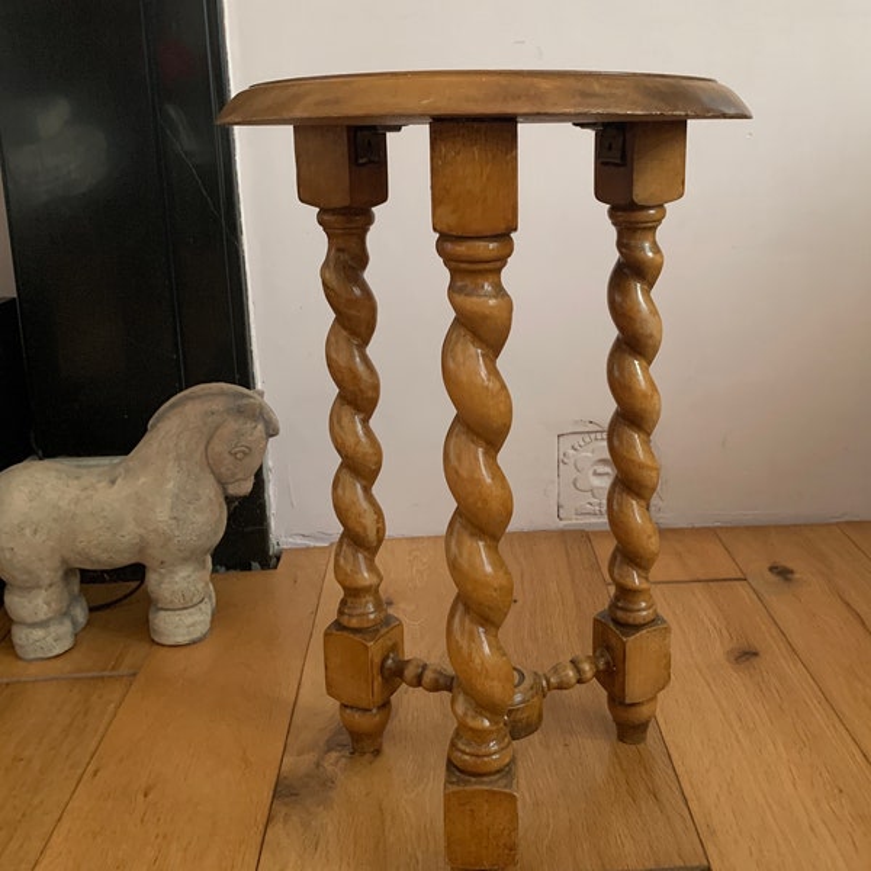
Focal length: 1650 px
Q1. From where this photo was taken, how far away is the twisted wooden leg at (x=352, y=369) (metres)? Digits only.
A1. 1.047

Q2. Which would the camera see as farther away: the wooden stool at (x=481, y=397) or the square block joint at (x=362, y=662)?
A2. square block joint

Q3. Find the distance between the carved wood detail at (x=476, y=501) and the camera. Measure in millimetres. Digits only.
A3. 923

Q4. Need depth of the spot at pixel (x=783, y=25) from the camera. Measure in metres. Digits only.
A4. 1.330

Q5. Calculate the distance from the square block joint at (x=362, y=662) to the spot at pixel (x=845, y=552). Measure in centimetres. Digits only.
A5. 52.4

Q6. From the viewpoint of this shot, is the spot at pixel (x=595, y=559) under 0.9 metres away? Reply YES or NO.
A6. NO

